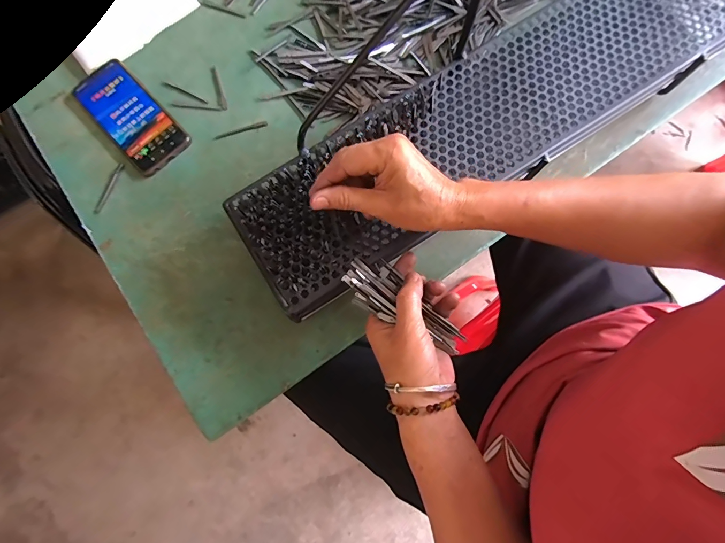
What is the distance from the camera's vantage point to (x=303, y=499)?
3.123ft

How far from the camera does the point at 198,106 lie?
476mm

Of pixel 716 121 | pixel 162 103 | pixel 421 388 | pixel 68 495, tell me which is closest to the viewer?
pixel 421 388

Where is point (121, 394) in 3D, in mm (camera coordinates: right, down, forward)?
(-647, 332, 981)

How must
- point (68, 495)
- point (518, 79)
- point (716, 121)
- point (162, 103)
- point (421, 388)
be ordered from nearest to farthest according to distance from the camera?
point (421, 388) < point (518, 79) < point (162, 103) < point (68, 495) < point (716, 121)

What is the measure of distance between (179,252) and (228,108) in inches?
7.81

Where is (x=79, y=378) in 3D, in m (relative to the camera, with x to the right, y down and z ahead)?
(-0.759, 0.287, 0.981)

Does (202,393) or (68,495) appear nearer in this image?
(202,393)

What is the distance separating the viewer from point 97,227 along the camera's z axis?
44.6 cm

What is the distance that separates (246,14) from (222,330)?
1.411ft

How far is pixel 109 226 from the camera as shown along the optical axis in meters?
0.446

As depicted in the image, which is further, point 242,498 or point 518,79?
point 242,498

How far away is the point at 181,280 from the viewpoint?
43.0 centimetres

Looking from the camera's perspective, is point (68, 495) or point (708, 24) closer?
point (708, 24)

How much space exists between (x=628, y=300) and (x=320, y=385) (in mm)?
406

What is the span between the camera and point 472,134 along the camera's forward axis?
0.388 metres

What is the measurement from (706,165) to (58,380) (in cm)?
192.9

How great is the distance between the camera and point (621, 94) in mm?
393

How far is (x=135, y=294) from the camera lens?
429 mm

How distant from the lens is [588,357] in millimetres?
338

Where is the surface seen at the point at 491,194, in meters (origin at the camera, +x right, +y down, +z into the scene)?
(0.106, -0.062, 0.297)

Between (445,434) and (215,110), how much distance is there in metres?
0.463

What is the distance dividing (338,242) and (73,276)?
42.40 inches
